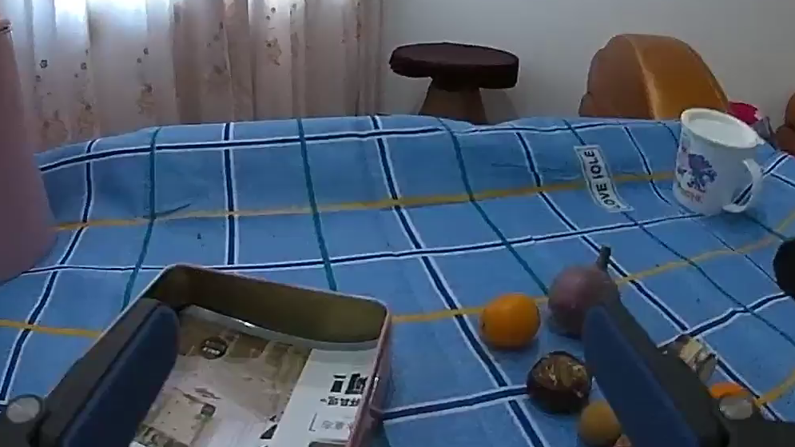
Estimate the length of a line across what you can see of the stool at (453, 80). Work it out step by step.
True span ≈ 50.6 cm
Edges: (392, 70), (501, 88)
Span in the image = √((501 − 392)² + (88 − 70)²) = 110 px
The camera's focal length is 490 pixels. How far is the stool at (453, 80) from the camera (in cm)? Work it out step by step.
Depth = focal length × true span ÷ span in the image = 490 × 50.6 ÷ 110 = 225.4 cm
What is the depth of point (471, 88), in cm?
217.0
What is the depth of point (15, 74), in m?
0.329
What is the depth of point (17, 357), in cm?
24.1
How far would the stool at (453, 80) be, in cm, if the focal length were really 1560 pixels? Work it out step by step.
Depth = focal length × true span ÷ span in the image = 1560 × 50.6 ÷ 110 = 717.6 cm
